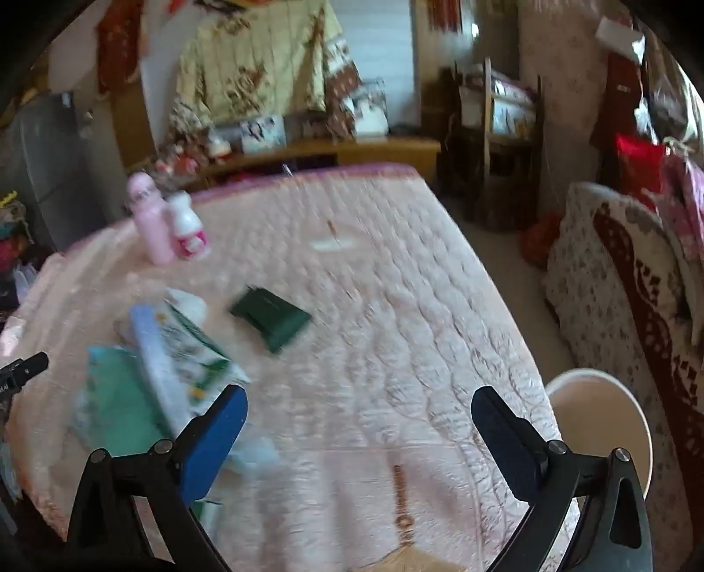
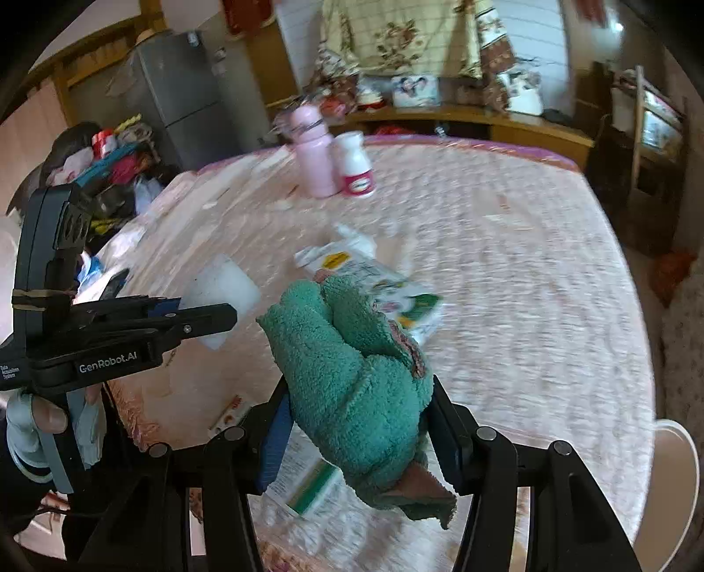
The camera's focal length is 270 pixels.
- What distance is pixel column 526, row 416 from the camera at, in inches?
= 6.5
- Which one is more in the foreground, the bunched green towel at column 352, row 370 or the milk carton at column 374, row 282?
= bunched green towel
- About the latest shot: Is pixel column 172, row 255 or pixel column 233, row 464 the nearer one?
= pixel column 233, row 464
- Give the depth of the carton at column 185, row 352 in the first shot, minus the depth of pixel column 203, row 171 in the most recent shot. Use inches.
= -29.1
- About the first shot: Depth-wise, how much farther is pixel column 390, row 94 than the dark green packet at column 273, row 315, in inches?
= 38.0
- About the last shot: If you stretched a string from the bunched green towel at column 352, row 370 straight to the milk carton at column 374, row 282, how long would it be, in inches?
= 4.7
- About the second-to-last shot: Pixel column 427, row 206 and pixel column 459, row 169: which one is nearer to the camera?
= pixel column 427, row 206
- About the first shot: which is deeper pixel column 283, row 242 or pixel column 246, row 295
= pixel column 283, row 242
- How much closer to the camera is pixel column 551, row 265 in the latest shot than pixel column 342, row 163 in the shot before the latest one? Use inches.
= 38.9
